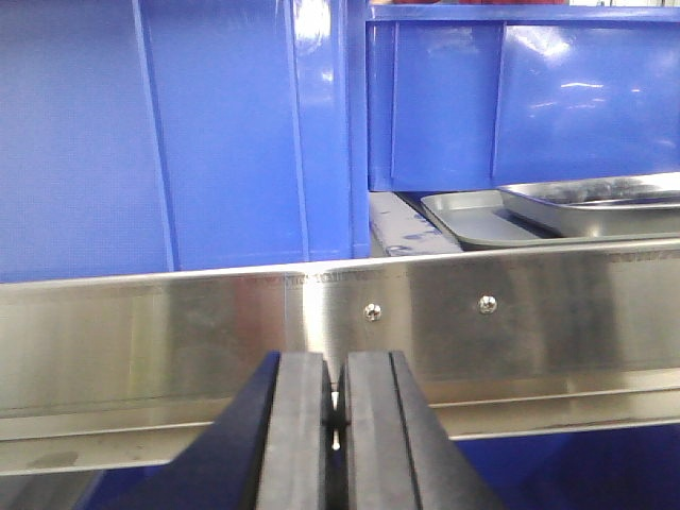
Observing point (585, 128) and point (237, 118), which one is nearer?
point (237, 118)

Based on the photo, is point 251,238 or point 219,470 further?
point 251,238

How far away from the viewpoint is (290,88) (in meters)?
0.256

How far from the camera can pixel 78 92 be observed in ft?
0.820

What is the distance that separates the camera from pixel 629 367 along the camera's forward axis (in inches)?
10.36

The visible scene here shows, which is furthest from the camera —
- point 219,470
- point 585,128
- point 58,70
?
point 585,128

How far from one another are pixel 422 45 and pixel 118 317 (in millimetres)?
380

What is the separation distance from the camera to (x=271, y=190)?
268mm

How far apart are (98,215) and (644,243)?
26.6 centimetres

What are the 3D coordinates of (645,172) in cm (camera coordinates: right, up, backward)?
(30.9, 5.6, -51.6)

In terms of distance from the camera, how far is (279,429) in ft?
0.288

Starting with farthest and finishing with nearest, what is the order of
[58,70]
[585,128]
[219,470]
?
[585,128] > [58,70] > [219,470]

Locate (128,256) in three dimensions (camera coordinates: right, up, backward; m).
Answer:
(-0.100, -0.013, -0.266)

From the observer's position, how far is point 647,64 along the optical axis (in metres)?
0.513

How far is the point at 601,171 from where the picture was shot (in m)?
0.519

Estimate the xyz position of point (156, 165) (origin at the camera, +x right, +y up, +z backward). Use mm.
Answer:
(-83, 32, -259)

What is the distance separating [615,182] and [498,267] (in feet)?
1.046

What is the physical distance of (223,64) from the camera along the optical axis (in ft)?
0.823

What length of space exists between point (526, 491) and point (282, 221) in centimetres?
80.4

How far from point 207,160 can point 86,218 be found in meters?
0.067

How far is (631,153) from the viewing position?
52.0 cm

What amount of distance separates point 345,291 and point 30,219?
160 mm

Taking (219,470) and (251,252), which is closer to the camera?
(219,470)
